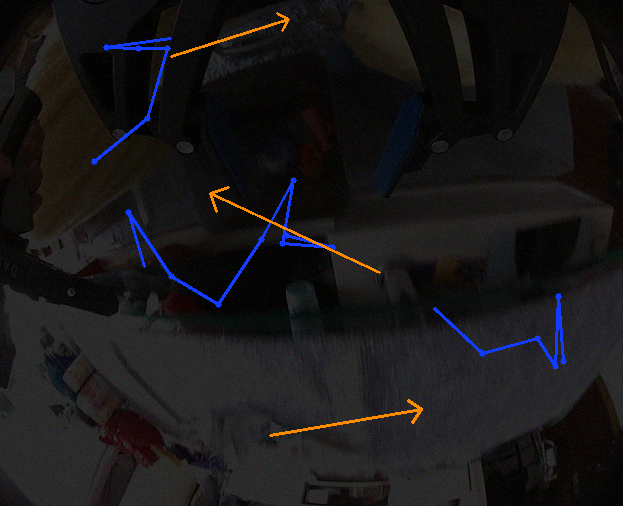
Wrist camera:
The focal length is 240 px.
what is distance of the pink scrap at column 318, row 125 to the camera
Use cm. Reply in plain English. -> The image puts the pink scrap at column 318, row 125 at a depth of 22.2 centimetres.
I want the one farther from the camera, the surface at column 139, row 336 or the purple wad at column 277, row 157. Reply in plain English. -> Comparing how far the surface at column 139, row 336 and the purple wad at column 277, row 157 are from the camera, the farther is the purple wad at column 277, row 157.
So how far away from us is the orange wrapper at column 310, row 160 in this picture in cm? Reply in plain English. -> From where the picture was taken, the orange wrapper at column 310, row 160 is about 24.0 centimetres away.
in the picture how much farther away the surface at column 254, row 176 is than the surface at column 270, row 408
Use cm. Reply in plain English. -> The difference in camera distance, the surface at column 254, row 176 minus the surface at column 270, row 408, is 6.3 centimetres.
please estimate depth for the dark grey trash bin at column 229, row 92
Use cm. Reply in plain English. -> The dark grey trash bin at column 229, row 92 appears at a camera distance of 21.2 centimetres.
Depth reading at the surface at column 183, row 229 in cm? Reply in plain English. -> From where the picture was taken, the surface at column 183, row 229 is about 54.2 centimetres away.
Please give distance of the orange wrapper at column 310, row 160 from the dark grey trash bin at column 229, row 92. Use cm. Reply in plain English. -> A string stretched from the orange wrapper at column 310, row 160 to the dark grey trash bin at column 229, row 92 would measure 12.6 centimetres.
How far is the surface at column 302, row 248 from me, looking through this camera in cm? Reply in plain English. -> The camera sees the surface at column 302, row 248 at a depth of 30.7 centimetres.
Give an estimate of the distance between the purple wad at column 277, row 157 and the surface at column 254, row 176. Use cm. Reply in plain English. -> Between the purple wad at column 277, row 157 and the surface at column 254, row 176, the distance is 3.5 centimetres.
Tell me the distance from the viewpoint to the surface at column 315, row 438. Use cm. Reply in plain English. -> The camera is separated from the surface at column 315, row 438 by 22.0 centimetres.
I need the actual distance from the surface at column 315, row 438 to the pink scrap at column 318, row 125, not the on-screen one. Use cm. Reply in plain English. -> The surface at column 315, row 438 and the pink scrap at column 318, row 125 are 34.7 centimetres apart.
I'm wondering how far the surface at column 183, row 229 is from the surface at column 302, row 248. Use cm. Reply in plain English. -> The actual distance between the surface at column 302, row 248 and the surface at column 183, row 229 is close to 39.3 centimetres.
